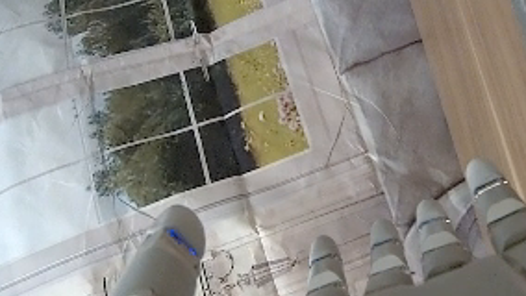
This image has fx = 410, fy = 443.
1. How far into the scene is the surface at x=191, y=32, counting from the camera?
575mm
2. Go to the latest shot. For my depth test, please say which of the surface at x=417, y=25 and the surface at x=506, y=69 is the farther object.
the surface at x=417, y=25
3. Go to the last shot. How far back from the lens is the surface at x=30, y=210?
529mm
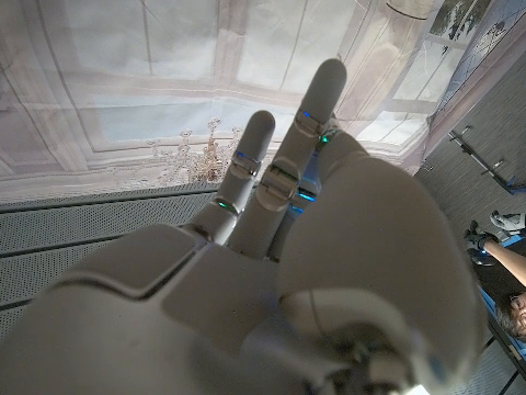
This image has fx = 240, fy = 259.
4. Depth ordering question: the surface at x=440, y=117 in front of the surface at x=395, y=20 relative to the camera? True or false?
false
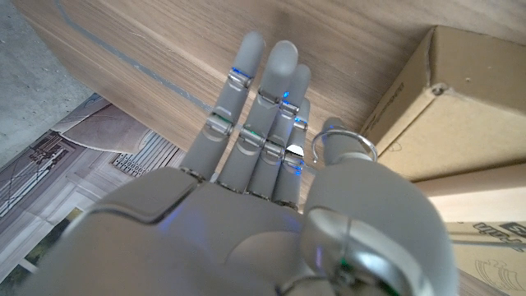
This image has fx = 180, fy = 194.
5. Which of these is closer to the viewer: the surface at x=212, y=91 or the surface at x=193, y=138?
the surface at x=212, y=91
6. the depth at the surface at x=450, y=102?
87mm
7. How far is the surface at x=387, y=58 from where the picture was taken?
143mm
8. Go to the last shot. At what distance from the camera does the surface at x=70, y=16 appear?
328mm
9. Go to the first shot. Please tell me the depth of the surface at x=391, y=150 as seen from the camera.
479mm
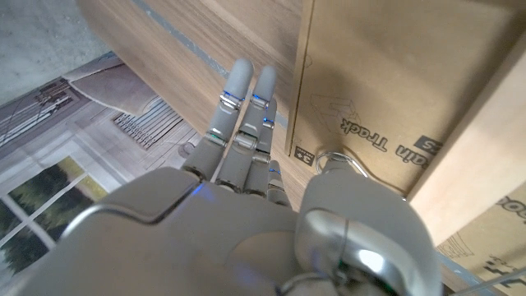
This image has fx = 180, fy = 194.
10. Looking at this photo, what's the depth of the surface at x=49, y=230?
409mm
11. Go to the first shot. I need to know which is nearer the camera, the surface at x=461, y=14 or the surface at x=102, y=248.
the surface at x=461, y=14
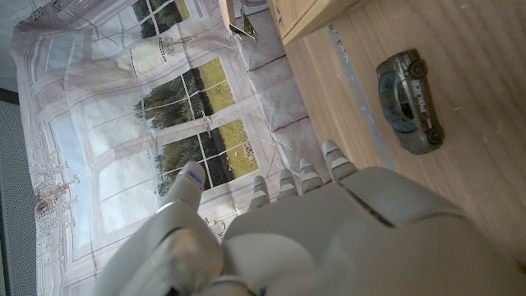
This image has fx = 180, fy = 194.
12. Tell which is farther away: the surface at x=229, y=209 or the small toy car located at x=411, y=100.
the surface at x=229, y=209
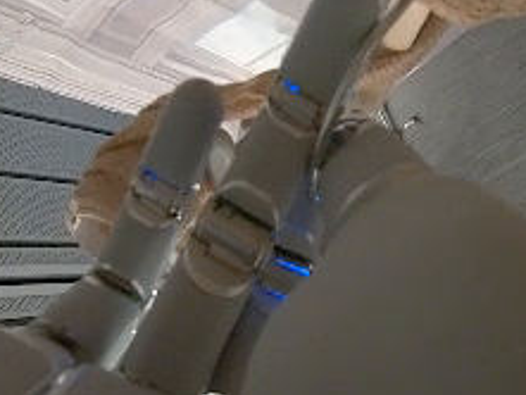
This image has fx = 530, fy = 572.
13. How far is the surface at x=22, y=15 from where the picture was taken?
612mm
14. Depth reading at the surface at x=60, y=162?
1587mm
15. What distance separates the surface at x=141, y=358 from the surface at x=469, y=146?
2009mm
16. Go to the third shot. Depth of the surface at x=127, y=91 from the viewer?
439mm
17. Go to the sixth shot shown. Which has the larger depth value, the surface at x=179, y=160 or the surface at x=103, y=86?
the surface at x=103, y=86
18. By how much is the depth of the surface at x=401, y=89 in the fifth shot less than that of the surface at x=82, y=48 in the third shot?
260mm
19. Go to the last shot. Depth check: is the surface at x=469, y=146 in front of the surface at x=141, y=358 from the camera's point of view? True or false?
false
